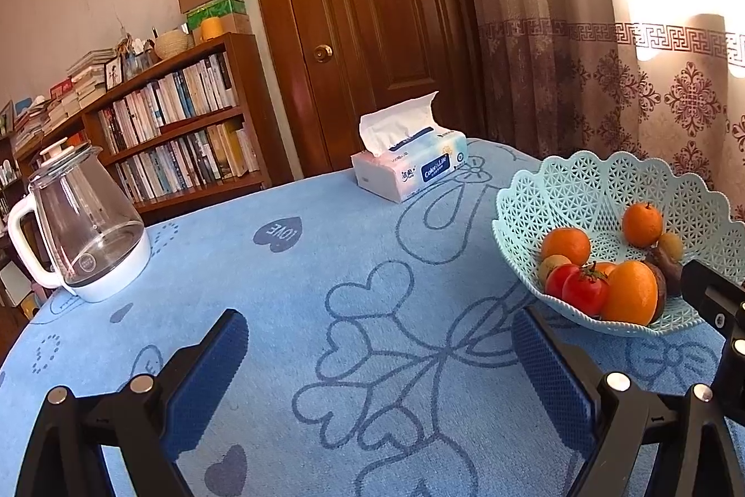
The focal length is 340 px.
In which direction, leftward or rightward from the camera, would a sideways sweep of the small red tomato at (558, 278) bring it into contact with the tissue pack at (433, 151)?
leftward
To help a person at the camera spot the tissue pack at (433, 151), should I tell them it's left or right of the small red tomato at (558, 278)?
left
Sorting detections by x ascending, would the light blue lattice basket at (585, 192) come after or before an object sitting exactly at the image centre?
after
